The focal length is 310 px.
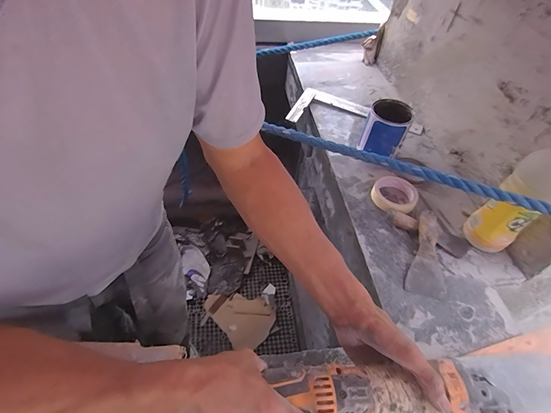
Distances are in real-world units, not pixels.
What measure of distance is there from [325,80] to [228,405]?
1056 millimetres

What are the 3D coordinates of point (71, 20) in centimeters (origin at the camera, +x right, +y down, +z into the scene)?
(-10.8, -9.8, 16.1)

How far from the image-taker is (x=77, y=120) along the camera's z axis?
0.656 ft

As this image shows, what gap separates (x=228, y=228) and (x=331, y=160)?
124.6cm

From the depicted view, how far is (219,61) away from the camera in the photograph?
0.822 ft

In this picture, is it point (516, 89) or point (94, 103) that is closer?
point (94, 103)

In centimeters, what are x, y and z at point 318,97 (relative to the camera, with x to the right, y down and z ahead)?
(13.1, -34.0, 99.0)

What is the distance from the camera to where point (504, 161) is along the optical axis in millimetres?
677

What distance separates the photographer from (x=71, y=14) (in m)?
0.160

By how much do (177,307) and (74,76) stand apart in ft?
2.095

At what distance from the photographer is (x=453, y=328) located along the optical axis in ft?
1.797

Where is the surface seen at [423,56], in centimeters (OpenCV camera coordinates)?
(43.1, -43.9, 94.6)

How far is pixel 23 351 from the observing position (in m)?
0.256

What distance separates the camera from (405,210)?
703 millimetres

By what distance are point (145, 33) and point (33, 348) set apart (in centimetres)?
27.6

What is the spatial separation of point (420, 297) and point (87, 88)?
0.591m

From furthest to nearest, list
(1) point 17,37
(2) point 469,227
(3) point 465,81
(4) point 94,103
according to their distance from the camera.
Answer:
(3) point 465,81 > (2) point 469,227 > (4) point 94,103 > (1) point 17,37

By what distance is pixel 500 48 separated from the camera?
0.681 m

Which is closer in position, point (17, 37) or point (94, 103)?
point (17, 37)

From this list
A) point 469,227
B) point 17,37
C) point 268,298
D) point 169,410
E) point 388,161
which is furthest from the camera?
point 268,298

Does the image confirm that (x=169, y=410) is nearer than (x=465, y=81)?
Yes

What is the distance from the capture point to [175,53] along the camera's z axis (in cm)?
21.7

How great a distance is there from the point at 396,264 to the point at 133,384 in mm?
504
